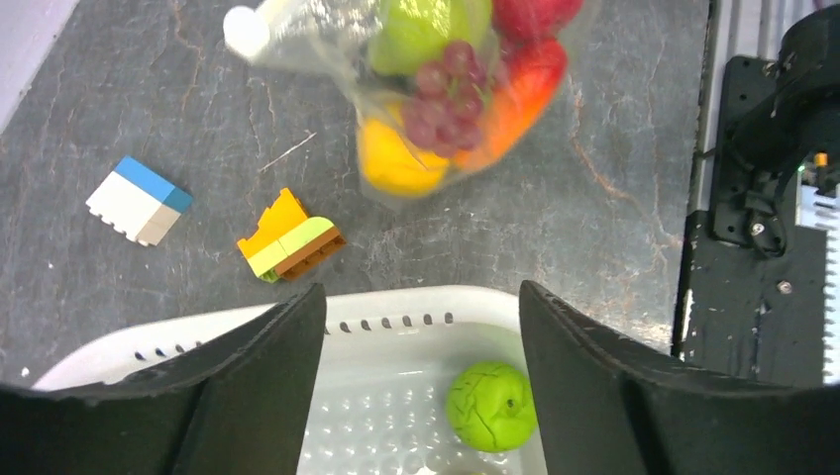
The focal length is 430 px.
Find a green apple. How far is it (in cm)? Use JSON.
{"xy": [424, 24], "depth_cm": 21.5}
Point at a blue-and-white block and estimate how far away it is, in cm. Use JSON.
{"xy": [135, 202], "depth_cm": 39.0}
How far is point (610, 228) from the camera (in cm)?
39.5
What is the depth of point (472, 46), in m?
0.237
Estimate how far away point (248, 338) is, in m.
0.094
